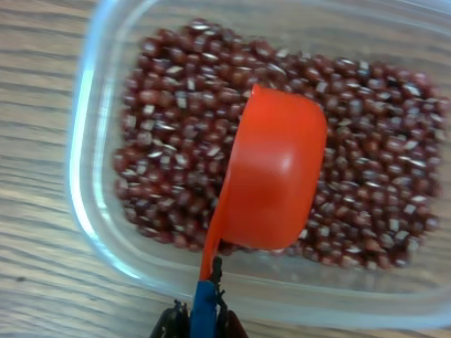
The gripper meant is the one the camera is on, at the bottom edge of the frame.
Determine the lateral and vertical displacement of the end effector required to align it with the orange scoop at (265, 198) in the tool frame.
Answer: Move 18 millimetres to the right and 21 millimetres up.
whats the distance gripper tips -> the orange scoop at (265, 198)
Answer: I'd put it at 47 millimetres.
